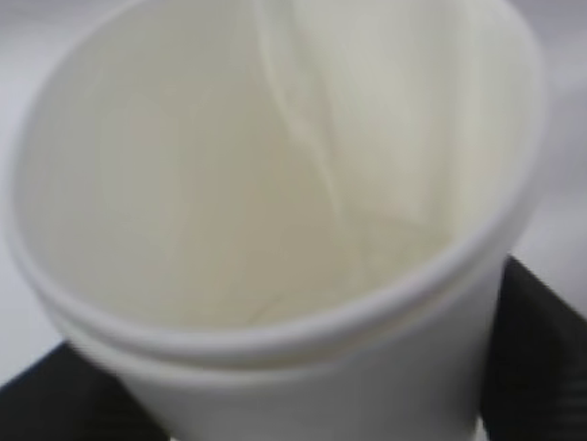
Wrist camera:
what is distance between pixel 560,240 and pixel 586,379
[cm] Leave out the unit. 14
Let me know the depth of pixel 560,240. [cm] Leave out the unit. 21
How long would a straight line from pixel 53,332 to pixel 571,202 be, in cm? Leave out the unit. 20
